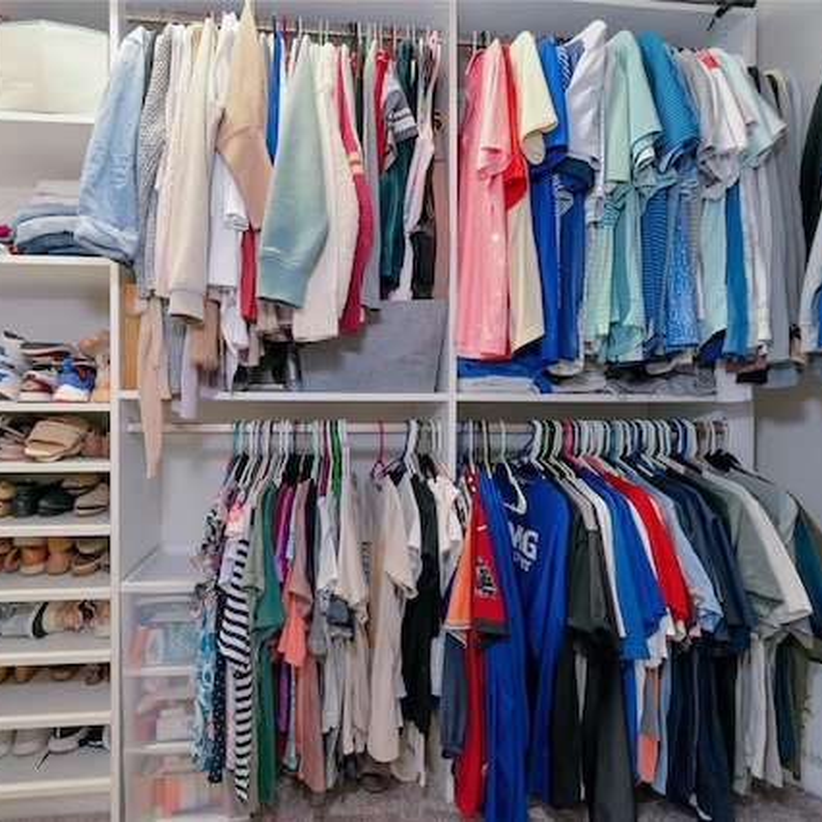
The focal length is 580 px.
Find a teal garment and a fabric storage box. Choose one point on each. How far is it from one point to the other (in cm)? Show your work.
Teal garment: at (633, 201), depth ≈ 131.7 cm
Fabric storage box: at (383, 352), depth ≈ 140.9 cm
Gap across the image ≈ 65.0 cm
Depth gap = 140.9 - 131.7 = 9.2 cm
Distance = √(gap across the image² + depth gap²) = √(65.0² + 9.2²) = 65.6 cm
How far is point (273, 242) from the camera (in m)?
1.177
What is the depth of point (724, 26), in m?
1.535
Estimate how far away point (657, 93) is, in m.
1.302
